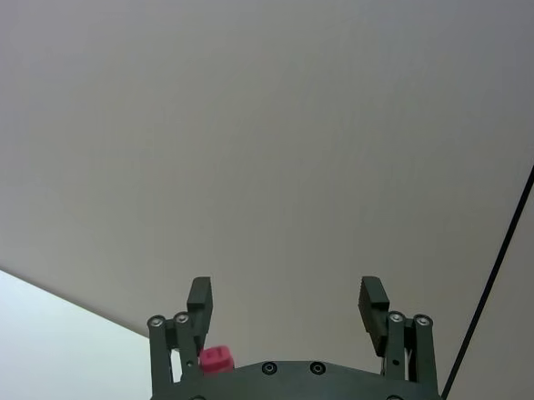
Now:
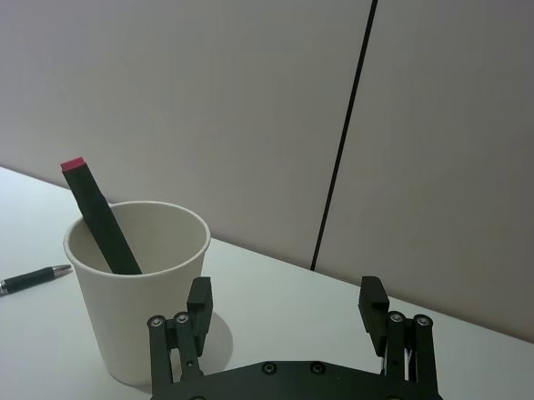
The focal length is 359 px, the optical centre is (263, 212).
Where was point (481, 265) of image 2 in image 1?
out of view
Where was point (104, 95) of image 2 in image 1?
[166, 212]
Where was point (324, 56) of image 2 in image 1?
[469, 203]
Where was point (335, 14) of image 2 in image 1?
[490, 158]
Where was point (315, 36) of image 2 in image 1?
[460, 179]
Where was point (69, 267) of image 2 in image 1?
out of view
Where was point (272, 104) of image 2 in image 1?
[391, 248]
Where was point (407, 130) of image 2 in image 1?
out of view
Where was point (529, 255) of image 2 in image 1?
out of view
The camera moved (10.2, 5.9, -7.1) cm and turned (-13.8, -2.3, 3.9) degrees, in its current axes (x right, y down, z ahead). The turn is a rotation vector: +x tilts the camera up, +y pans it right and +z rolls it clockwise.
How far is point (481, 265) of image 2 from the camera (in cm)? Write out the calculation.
Same point in image 1: out of view, so can't triangulate
Depth ≈ 33.6 cm
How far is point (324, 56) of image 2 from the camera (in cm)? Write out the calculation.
Same point in image 1: (469, 203)
Lens distortion: small
Corrected for the turn = (469, 203) rotated by (13.8, 2.3, -3.9) degrees = (494, 97)
Disparity in x = 494 - 324 = 170 px
Pixels from centre = 494 - 263 = 231 px
Depth = (focal length × move right - pixels from centre × move ahead) / disparity = (359 × 10.2 - 231 × (-7.1)) / 170 = (3661.8 - (-1640.1)) / 170 = 5301.9 / 170 = 31.2 cm
